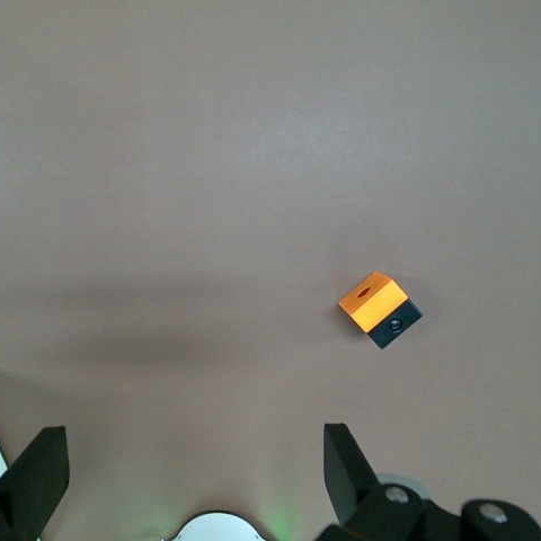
> Grasp planning: width of the orange block seen at (375,295)?
A) 300 millimetres
B) 146 millimetres
C) 71 millimetres
D) 35 millimetres
C
> Need depth of the orange block seen at (375,295) from the camera.
A) 373 millimetres
B) 568 millimetres
B
